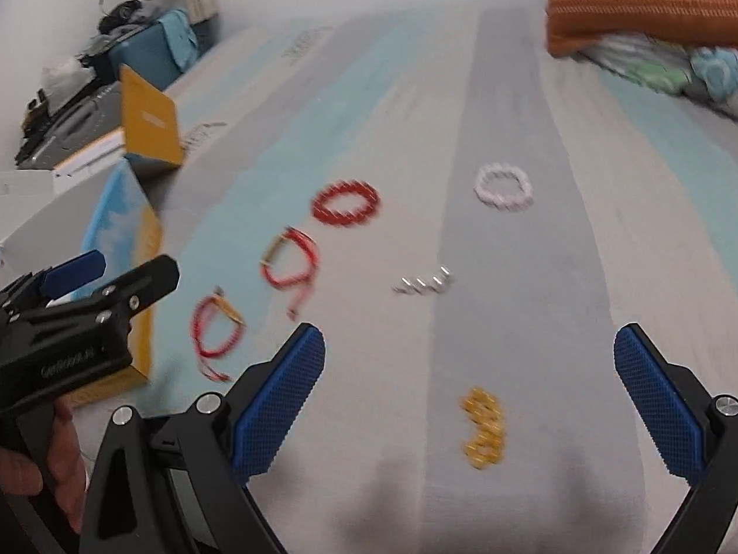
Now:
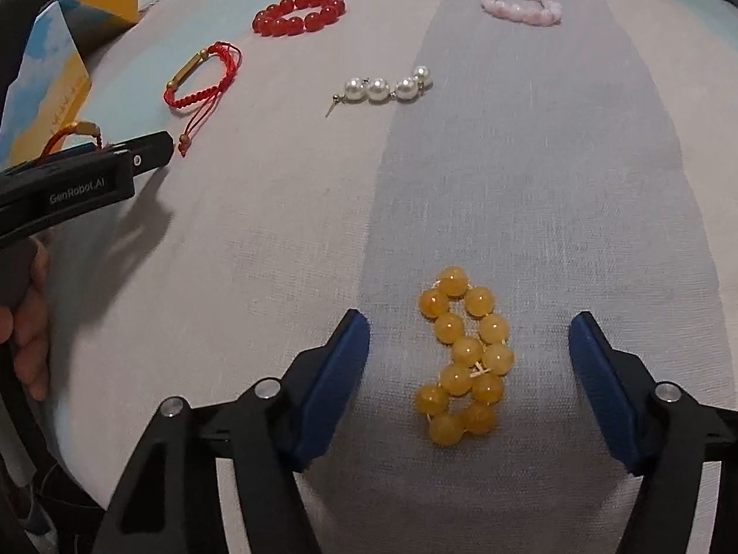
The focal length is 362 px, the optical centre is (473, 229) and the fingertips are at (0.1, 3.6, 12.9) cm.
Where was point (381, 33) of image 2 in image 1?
[411, 229]
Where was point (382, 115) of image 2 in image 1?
[426, 302]
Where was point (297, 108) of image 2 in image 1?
[371, 296]
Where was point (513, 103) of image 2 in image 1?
[502, 284]
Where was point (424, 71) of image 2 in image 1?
[447, 271]
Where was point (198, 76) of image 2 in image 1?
[285, 259]
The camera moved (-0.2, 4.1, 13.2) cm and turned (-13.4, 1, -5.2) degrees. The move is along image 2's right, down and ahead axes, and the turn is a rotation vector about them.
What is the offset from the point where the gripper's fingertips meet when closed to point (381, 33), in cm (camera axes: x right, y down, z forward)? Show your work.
Same point in image 1: (411, 229)
Lens distortion: too large to triangulate
Depth ≈ 20.3 cm
Right of the camera ≈ -6.0 cm
Down from the camera ≈ -12.6 cm
From the fingertips = (right, down, depth) - fingertips = (-6.0, -12.6, 20.3) - (0.1, 3.6, 12.9) = (-6.1, -16.2, 7.4) cm
Is that point where the fingertips would close? no
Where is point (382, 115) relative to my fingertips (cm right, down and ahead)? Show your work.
Same point in image 1: (426, 302)
Lens distortion: too large to triangulate
Depth ≈ 15.9 cm
Right of the camera ≈ -4.3 cm
Down from the camera ≈ -5.3 cm
From the fingertips = (right, down, depth) - fingertips = (-4.3, -5.3, 15.9) - (0.1, 3.6, 12.9) = (-4.4, -8.9, 3.0) cm
Is that point where the fingertips would close? no
